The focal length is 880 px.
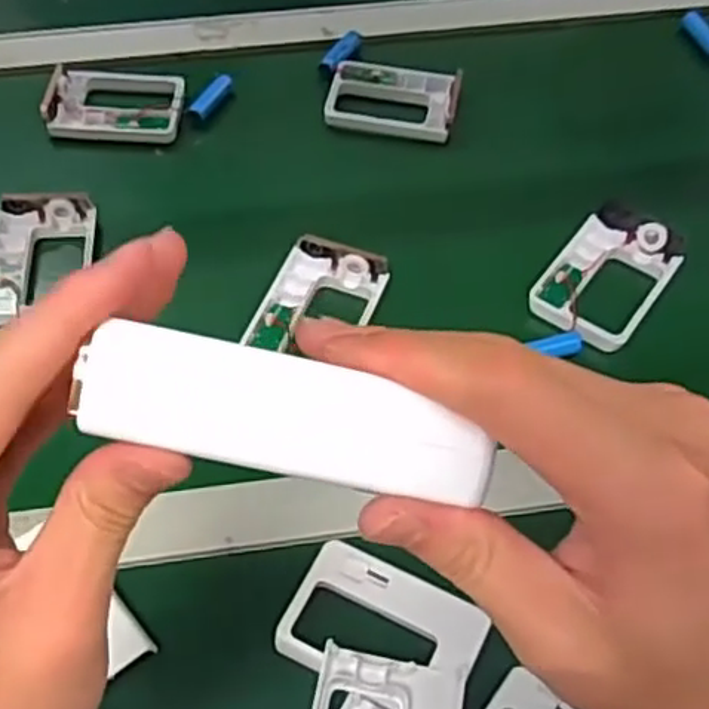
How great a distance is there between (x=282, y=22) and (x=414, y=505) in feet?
2.14

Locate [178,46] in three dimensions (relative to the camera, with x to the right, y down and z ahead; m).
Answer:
(-0.148, -0.258, 0.755)

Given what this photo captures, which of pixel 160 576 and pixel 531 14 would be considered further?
pixel 531 14

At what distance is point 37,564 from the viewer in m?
0.19

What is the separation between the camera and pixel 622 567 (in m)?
0.18

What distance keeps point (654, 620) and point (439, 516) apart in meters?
0.05

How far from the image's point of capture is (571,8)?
788mm

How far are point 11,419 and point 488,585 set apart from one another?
110mm

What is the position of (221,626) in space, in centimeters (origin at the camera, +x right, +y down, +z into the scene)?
(-6.7, 13.8, 43.4)

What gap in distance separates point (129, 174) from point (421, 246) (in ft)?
0.74

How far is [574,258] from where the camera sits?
60.5 centimetres

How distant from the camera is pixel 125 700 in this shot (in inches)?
16.18

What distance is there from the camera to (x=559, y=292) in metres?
0.58

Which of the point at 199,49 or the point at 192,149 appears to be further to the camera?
the point at 199,49

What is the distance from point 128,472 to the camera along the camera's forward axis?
0.624 feet

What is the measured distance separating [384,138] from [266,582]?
38.3cm

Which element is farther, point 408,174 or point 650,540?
point 408,174

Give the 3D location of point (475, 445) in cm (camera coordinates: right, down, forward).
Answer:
(2.7, 2.1, 19.9)

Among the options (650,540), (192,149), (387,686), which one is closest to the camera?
(650,540)

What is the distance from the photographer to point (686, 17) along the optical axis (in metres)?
0.79

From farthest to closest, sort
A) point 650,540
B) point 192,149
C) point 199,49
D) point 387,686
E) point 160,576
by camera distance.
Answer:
point 199,49, point 192,149, point 160,576, point 387,686, point 650,540

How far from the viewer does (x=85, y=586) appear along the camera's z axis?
7.64 inches

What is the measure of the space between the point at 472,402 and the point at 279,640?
0.911 feet
